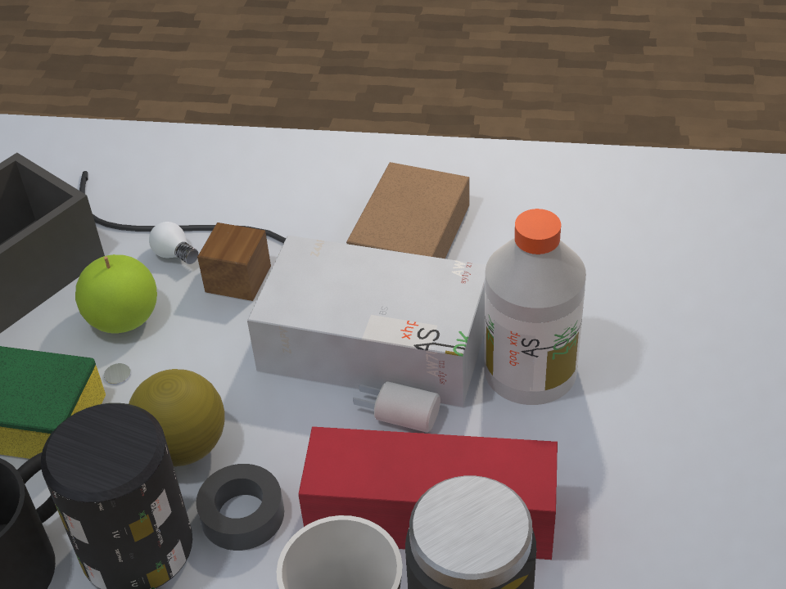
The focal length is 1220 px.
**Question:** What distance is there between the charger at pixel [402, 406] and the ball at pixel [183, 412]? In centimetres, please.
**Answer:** 15.2 centimetres or so.

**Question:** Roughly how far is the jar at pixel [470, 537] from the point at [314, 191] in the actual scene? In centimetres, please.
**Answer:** The distance is about 49.2 centimetres.

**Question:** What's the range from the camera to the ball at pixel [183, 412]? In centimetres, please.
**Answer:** It's about 80.9 centimetres away.

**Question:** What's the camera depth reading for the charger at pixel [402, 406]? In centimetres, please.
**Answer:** It's 85.4 centimetres away.

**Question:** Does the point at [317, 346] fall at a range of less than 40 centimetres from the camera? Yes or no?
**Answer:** No.

